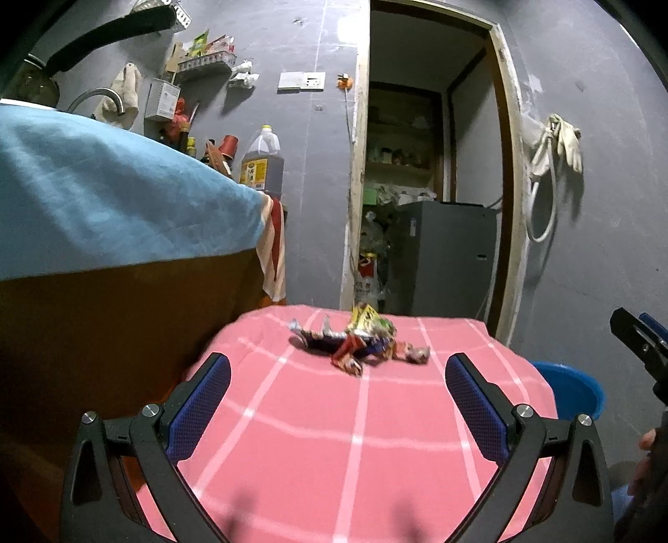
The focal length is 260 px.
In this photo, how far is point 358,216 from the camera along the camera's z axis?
33.81 inches

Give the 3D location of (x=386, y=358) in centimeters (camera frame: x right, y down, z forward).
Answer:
(7.4, 11.2, 35.8)

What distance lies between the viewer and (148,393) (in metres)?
0.203

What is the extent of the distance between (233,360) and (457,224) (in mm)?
1260

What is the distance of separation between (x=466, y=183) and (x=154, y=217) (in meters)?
1.963

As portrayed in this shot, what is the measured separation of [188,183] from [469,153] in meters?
1.924

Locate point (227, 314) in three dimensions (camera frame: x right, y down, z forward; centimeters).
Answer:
(-19.6, 6.0, 43.6)

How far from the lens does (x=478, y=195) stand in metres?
1.471

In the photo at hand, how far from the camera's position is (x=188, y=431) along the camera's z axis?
0.213ft

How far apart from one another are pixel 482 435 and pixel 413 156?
91.08 inches

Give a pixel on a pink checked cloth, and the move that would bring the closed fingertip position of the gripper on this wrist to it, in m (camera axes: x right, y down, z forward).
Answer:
(355,438), offset (0.018, 0.107, 0.070)

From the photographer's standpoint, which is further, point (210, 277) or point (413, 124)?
point (413, 124)

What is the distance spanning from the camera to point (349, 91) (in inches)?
29.64

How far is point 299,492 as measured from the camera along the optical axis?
5.55 inches

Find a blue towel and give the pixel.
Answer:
[104,200]

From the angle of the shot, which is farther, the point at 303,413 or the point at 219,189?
the point at 219,189

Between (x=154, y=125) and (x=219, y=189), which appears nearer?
(x=219, y=189)

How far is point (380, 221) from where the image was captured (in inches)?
70.84

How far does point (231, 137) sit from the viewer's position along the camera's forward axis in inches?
29.26
